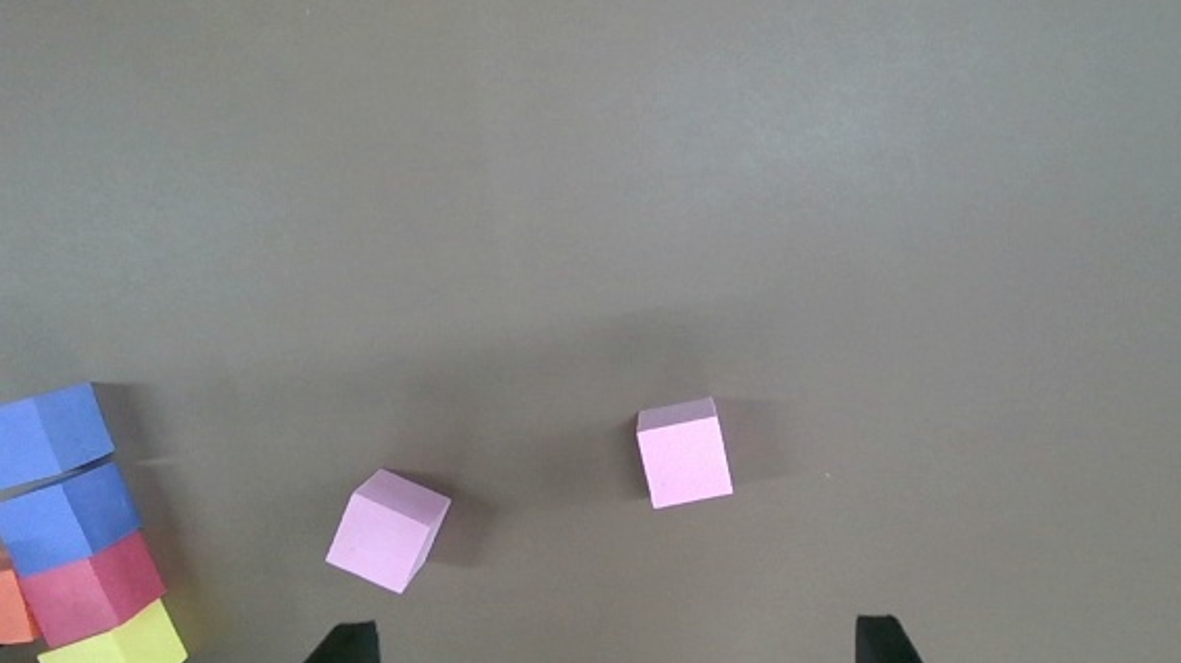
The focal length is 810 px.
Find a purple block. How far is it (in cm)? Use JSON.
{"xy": [391, 518], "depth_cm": 60.0}
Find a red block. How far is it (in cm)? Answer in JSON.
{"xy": [86, 597], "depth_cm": 61.5}
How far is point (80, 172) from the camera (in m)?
0.621
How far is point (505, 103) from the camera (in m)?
0.611
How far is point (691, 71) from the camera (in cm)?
60.7
